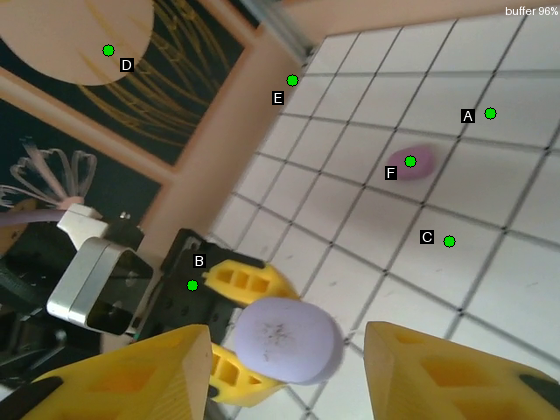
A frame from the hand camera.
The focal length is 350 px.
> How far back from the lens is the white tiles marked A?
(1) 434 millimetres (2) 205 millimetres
(1)
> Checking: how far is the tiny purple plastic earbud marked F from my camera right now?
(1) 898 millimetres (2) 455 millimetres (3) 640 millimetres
(2)
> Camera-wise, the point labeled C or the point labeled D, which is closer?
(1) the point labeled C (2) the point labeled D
(1)
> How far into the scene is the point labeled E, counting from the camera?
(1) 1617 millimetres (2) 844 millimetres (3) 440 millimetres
(2)
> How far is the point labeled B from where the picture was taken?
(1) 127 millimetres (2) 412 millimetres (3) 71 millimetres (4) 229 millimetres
(4)
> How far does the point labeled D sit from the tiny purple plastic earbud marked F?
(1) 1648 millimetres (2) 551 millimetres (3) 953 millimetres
(2)
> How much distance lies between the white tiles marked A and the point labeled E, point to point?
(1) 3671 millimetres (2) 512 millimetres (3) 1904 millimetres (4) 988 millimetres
(2)
